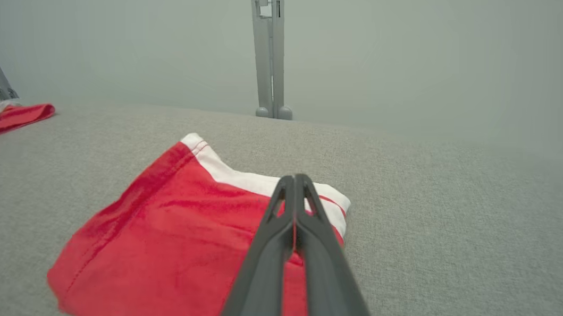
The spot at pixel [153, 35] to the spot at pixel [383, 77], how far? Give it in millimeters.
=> 615
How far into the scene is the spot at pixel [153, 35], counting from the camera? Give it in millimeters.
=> 708
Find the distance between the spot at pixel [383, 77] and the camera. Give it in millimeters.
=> 638
